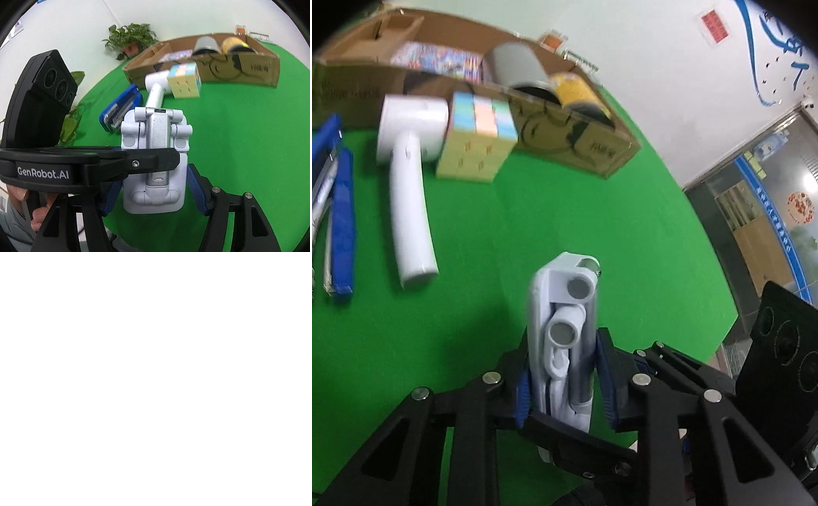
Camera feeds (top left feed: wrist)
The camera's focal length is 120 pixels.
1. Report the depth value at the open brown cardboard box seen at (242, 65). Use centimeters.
19.3cm
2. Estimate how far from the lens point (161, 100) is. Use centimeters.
25.2cm
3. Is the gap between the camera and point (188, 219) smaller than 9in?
Yes
